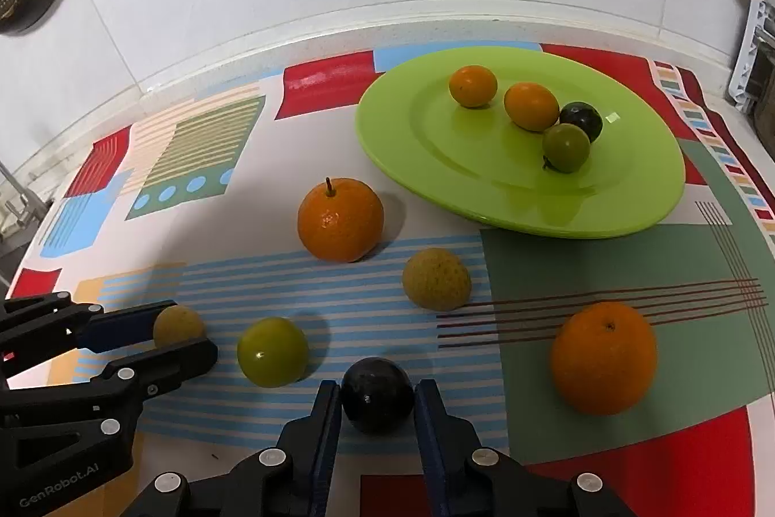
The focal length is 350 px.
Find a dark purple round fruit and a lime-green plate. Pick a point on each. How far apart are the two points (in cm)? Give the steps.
Dark purple round fruit: at (376, 401), depth ~ 10.9 cm
Lime-green plate: at (430, 175), depth ~ 16.9 cm
Gap in the image plane ~ 9.8 cm
Depth gap = 16.9 - 10.9 = 6.0 cm
Total distance = sqrt(gap in the image plane**2 + depth gap**2) = sqrt(9.8**2 + 6.0**2) = 11.5 cm
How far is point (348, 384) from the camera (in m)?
0.11
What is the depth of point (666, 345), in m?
0.12
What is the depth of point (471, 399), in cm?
12.7
